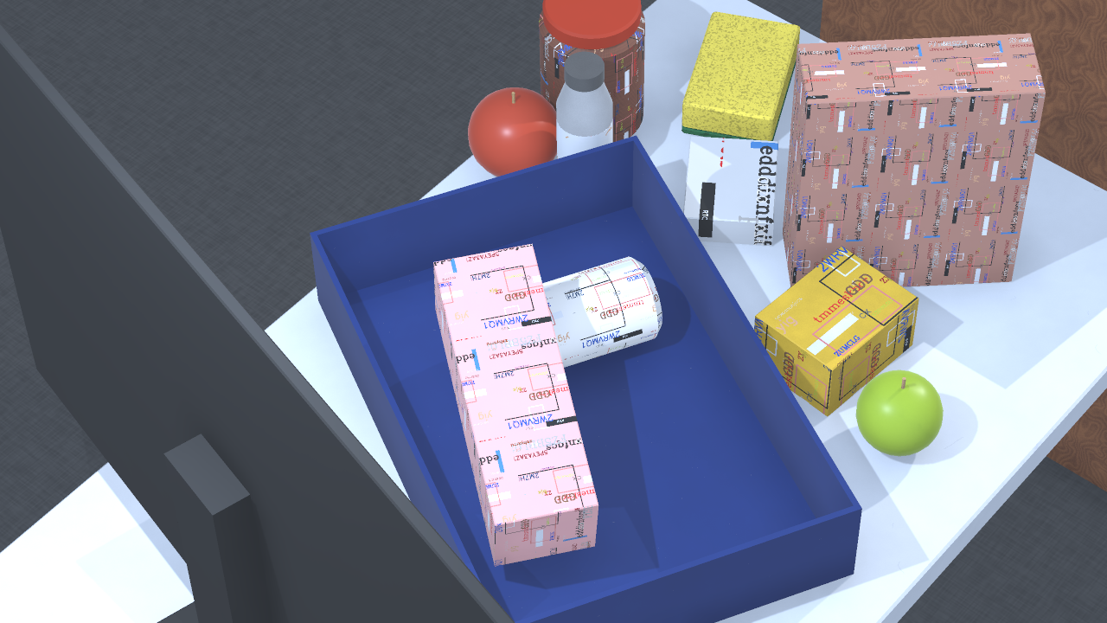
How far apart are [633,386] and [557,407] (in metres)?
0.159

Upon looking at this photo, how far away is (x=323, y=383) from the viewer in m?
1.884

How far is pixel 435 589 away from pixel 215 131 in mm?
1774

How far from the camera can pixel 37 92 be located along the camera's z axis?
1456 mm

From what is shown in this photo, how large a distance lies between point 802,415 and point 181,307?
0.518 m

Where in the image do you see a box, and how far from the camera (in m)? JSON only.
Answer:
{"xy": [837, 329], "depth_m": 1.841}

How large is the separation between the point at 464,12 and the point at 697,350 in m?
1.280

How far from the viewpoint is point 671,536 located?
5.858 ft

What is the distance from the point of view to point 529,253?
5.843 ft

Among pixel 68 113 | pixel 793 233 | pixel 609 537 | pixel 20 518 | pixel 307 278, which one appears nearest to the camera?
pixel 68 113

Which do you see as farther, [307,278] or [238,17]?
[238,17]

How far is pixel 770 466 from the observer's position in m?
1.824

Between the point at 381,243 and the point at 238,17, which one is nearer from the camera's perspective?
the point at 381,243

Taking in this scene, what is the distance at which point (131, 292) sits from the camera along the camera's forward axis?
1.487m

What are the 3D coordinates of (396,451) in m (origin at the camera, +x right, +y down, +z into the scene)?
(-0.110, 0.098, 1.806)

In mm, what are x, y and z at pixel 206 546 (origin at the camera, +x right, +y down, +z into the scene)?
(-203, 137, 1505)

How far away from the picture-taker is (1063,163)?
235.9cm

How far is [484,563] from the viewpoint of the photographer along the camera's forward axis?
1.772 m
